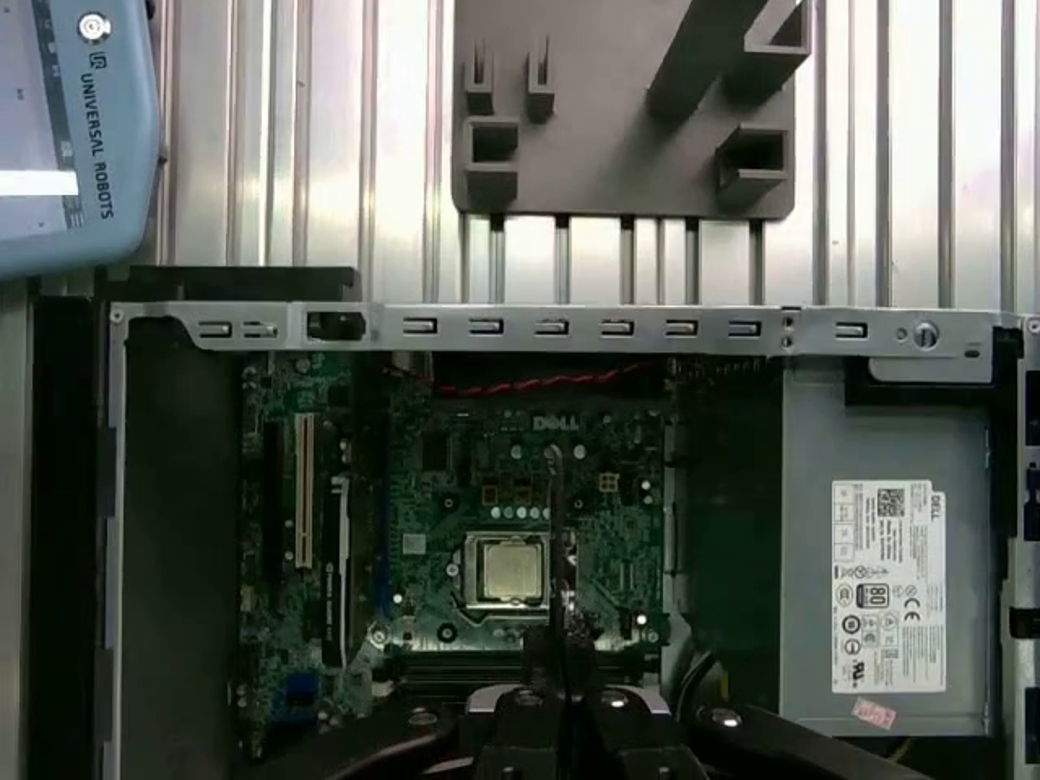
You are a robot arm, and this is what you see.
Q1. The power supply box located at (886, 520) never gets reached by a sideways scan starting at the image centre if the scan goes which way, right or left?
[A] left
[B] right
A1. A

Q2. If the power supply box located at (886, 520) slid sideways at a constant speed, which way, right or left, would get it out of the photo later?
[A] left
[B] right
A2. A

